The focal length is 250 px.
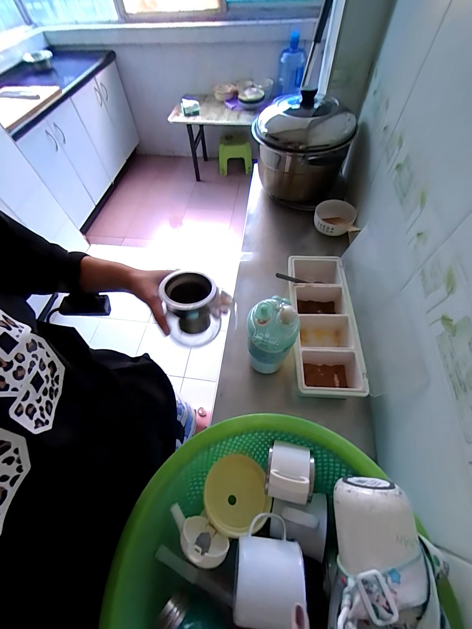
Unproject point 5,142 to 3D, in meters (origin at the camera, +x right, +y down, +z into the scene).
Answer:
(-1.110, -0.827, 1.209)

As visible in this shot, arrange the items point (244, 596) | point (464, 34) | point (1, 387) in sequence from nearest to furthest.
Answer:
point (1, 387), point (244, 596), point (464, 34)

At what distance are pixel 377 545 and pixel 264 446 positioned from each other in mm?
176

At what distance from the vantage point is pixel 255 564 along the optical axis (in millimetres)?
277

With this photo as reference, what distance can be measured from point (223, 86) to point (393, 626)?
257.4cm

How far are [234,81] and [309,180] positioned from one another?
6.081ft

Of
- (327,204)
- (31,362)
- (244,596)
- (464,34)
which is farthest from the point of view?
(327,204)

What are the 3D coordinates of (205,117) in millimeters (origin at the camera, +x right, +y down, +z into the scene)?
(-221, -1447, 1842)

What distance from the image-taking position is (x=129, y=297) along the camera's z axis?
4.875 ft

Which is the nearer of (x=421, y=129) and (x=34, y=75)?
(x=421, y=129)

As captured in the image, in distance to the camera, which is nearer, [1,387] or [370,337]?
[1,387]

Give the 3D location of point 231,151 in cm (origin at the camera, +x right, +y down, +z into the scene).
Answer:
(-3.9, -138.2, 212.8)

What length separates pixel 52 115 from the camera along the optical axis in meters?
1.52

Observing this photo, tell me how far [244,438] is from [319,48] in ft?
3.34

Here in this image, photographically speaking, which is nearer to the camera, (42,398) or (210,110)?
(42,398)

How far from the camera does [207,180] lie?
223.2 centimetres

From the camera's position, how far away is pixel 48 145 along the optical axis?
59.21 inches

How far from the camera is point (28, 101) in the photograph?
1.47 meters

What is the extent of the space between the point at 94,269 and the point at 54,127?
178.4cm

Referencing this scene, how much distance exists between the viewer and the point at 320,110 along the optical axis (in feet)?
1.95

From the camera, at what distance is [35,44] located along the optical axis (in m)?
1.71

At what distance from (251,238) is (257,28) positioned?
1.74m

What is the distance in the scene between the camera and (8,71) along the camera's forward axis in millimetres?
1586
